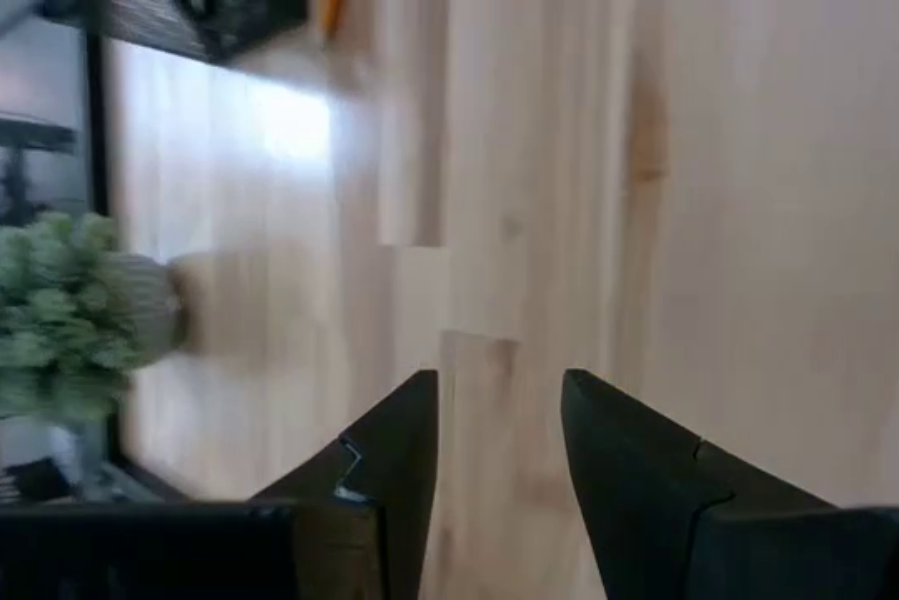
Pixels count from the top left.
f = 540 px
In order to align with the plant located at 37,344, should the arm translate left or right? -> Left.
How far forward until the jaws are level with the plant located at 37,344? -> 0.207 m.
